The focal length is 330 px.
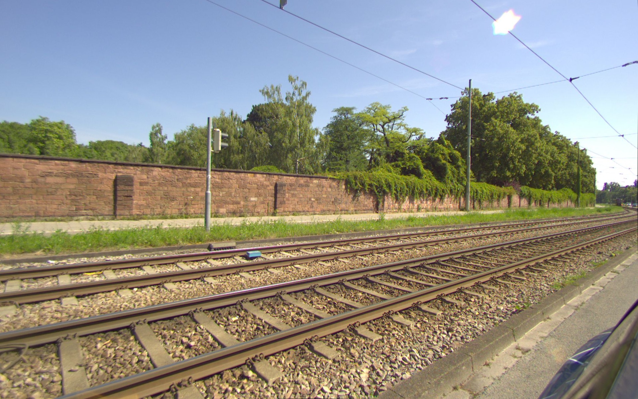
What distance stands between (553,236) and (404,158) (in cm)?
1348

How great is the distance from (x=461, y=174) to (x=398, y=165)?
7168 mm

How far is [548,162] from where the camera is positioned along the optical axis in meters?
50.4

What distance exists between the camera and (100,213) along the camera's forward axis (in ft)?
38.6

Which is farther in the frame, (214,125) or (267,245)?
(214,125)

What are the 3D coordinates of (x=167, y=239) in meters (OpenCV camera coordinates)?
(-3.52, 1.02, 7.91)

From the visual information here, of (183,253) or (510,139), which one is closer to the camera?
(183,253)

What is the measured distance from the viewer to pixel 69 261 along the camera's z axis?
6.39 m

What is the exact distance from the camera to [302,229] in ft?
35.1

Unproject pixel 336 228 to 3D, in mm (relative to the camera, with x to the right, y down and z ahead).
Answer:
(739, 1102, 11371)

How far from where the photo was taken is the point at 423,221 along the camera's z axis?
15157mm

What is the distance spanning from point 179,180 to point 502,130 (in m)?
40.5

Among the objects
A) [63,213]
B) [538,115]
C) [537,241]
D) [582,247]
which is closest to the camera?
[582,247]

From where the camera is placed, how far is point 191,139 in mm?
59413

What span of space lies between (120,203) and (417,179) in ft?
63.6

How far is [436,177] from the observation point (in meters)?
27.3

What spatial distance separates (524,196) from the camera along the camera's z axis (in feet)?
139

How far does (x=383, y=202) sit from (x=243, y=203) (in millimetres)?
10036

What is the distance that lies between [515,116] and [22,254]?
51.6 metres

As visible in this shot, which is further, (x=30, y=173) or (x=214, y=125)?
(x=214, y=125)

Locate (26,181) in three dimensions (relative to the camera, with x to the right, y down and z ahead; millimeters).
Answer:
(-9178, -434, 10506)

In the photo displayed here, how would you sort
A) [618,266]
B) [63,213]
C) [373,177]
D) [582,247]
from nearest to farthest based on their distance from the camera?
[618,266]
[582,247]
[63,213]
[373,177]

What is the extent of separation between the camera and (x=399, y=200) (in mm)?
23059
